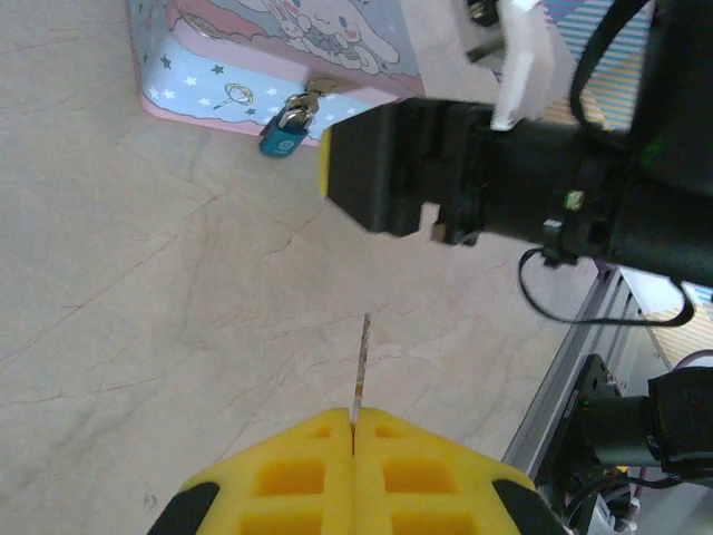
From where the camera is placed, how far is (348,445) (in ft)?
0.245

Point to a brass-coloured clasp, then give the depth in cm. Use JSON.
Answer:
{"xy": [321, 87], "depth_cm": 25.2}

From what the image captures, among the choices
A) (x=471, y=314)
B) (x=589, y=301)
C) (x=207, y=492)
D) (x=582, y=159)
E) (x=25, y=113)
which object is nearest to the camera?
(x=207, y=492)

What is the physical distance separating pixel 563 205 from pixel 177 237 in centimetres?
19.3

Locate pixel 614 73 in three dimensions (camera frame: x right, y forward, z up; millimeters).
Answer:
(348, 569, 258)

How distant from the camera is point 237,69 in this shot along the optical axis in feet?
0.741

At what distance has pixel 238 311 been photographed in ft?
0.822

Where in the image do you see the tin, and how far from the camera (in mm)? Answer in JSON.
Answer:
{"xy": [222, 67], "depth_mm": 222}

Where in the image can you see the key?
(362, 362)

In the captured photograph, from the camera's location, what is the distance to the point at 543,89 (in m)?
0.202

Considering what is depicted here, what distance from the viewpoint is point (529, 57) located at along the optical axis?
0.182 meters

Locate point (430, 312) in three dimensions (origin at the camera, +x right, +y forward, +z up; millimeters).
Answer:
(65, 356, -35)

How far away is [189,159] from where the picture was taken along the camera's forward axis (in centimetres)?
26.0

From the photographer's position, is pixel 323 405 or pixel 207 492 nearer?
pixel 207 492

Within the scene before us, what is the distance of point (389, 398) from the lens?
301 mm

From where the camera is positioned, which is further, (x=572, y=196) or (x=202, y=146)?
(x=202, y=146)

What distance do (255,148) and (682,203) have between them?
0.236 meters

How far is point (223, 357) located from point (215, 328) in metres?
0.016

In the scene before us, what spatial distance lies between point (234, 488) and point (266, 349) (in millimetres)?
195

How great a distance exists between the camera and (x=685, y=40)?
0.111 meters
